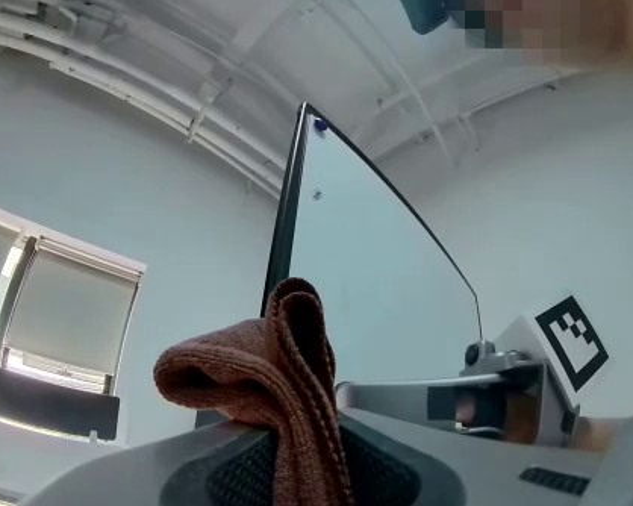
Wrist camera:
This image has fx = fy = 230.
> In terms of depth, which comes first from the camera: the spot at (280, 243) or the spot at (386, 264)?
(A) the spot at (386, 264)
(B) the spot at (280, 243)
(B) the spot at (280, 243)
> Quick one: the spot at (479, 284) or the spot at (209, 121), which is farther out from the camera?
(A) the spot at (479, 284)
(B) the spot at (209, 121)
(B) the spot at (209, 121)
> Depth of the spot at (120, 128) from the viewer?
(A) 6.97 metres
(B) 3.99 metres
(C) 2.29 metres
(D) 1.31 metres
(D) 1.31 metres
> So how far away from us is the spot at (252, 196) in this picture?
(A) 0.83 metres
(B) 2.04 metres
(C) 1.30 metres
(B) 2.04 metres
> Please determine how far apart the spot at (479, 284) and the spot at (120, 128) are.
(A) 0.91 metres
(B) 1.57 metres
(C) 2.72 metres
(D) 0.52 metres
(C) 2.72 metres
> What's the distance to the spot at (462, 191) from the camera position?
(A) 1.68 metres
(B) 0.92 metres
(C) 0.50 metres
(A) 1.68 metres
